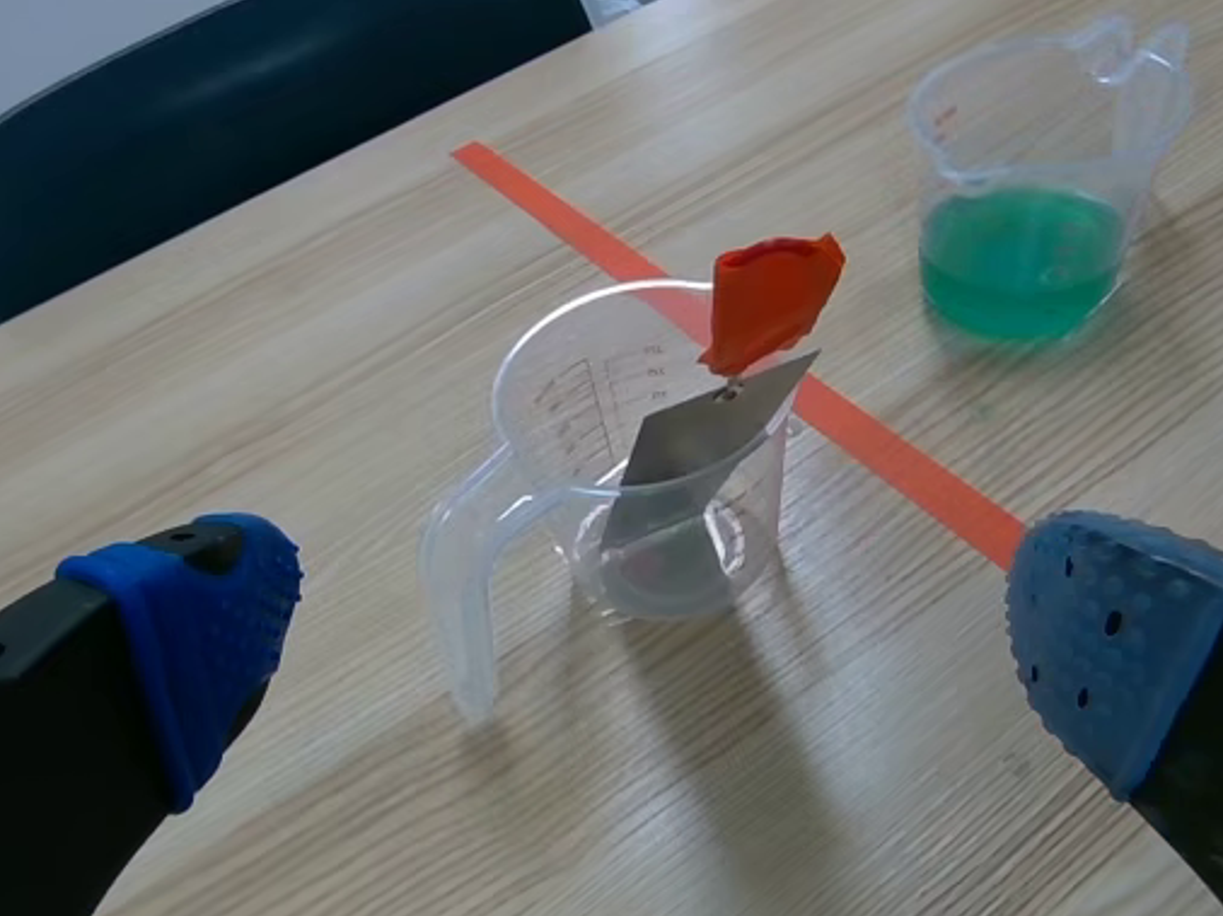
Query: Report the point-to-point distance between the green cup at (1030, 172) and the strip at (646, 462).
Result: 186 mm
